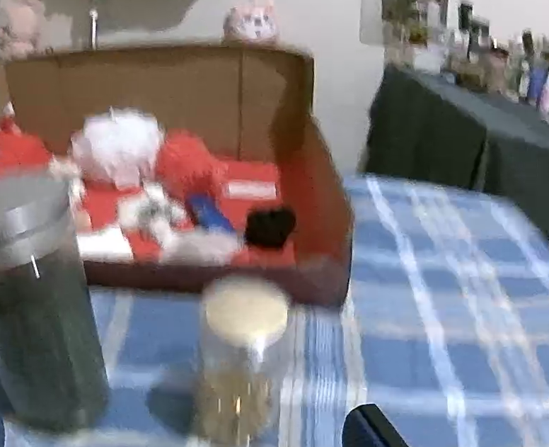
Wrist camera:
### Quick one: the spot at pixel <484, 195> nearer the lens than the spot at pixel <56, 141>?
no

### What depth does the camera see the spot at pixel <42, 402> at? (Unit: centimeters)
17.1

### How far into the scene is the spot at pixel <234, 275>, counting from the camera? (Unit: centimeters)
27.1

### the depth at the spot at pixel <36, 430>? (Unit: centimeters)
18.1

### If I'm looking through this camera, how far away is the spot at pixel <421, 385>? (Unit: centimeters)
24.8

